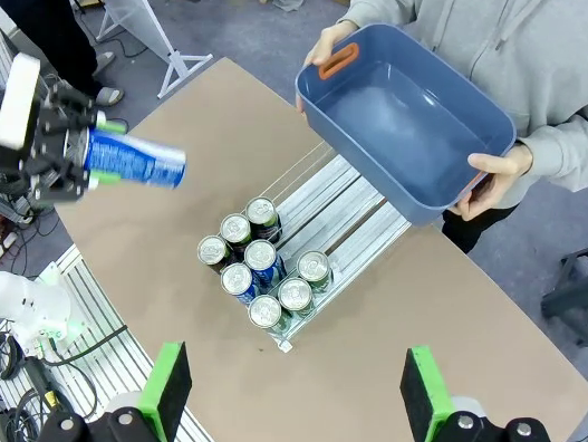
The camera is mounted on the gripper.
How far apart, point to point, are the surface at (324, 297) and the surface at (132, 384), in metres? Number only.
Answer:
0.52
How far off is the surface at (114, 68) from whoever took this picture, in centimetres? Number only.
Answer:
228
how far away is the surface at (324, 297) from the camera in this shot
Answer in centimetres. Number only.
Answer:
74
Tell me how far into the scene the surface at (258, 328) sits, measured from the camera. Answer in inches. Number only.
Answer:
29
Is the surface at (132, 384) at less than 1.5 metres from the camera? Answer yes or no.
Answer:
yes
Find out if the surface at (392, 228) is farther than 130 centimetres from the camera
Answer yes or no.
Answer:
no
